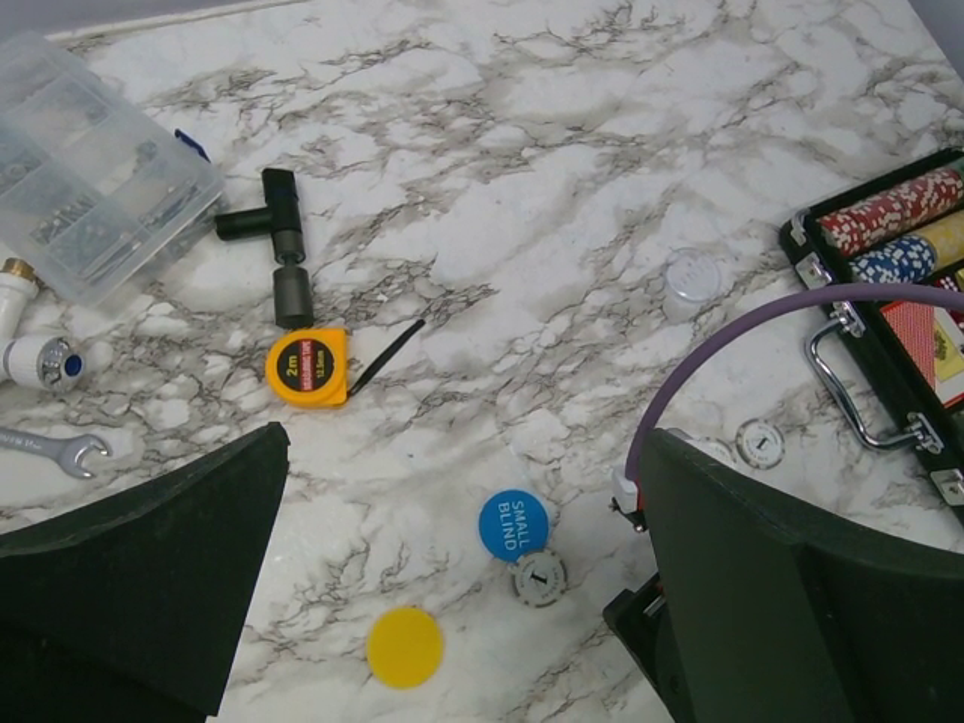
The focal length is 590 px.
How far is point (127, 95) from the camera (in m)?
0.487
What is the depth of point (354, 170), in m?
0.492
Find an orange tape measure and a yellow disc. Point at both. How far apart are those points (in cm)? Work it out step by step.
Orange tape measure: pixel (309, 366), depth ~ 41.8 cm
Yellow disc: pixel (404, 646), depth ~ 38.9 cm
Difference across the image ~ 19.9 cm
Depth difference = 41.8 - 38.9 = 2.9 cm
Straight-line distance = sqrt(difference across the image**2 + depth difference**2) = sqrt(19.9**2 + 2.9**2) = 20.1 cm
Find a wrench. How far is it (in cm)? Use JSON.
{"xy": [53, 446], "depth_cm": 39.8}
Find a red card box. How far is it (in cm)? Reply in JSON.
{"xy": [922, 336], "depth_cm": 47.6}
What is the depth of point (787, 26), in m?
0.601
